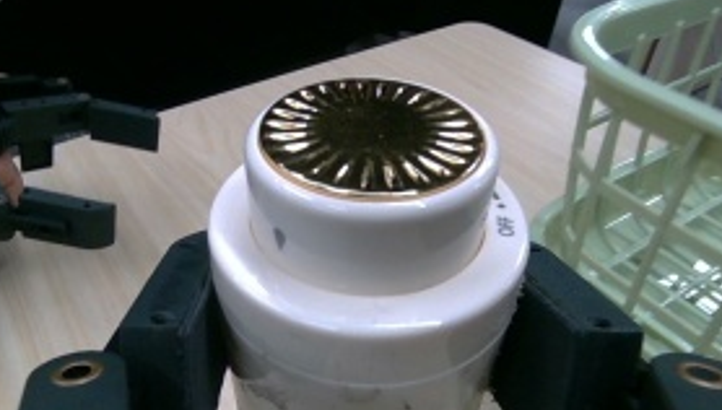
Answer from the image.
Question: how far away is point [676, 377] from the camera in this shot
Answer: 7.0 centimeters

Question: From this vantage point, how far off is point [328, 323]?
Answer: 6.6 centimeters

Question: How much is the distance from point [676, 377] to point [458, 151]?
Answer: 3.7 centimeters

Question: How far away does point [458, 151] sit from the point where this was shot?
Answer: 7.0 centimeters

